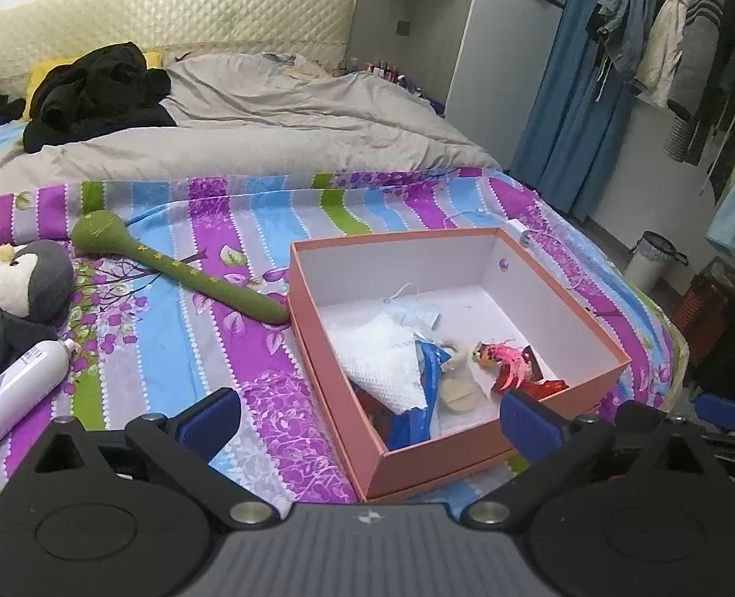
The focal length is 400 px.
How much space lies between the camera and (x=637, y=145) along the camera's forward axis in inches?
73.21

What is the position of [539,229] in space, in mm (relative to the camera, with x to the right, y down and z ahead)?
(396, -159, 862)

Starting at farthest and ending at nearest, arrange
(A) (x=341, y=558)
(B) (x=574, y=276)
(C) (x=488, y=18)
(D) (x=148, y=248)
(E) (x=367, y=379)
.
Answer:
1. (C) (x=488, y=18)
2. (B) (x=574, y=276)
3. (D) (x=148, y=248)
4. (E) (x=367, y=379)
5. (A) (x=341, y=558)

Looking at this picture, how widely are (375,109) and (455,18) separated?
3.538ft

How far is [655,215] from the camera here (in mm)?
1874

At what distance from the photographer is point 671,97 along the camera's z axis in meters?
0.762

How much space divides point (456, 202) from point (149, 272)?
659mm

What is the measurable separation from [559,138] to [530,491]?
8.501 feet

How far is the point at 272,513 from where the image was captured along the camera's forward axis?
5.9cm

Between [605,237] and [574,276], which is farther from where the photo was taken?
[605,237]

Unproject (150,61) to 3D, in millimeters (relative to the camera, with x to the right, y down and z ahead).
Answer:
(-921, -1001, 1310)

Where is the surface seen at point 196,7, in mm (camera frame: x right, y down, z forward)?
(-787, -1329, 1368)

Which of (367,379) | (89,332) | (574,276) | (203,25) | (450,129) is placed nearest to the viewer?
(367,379)

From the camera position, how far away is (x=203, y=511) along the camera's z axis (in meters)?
0.061

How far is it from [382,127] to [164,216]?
61.2 cm

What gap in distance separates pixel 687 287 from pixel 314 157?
2.170m

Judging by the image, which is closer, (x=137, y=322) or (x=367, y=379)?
(x=367, y=379)

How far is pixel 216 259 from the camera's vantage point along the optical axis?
0.612 metres

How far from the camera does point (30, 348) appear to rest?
1.285 ft

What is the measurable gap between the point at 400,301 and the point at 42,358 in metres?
0.518

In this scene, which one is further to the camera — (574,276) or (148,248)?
(574,276)

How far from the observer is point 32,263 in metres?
0.407

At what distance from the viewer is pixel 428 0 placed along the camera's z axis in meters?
1.760
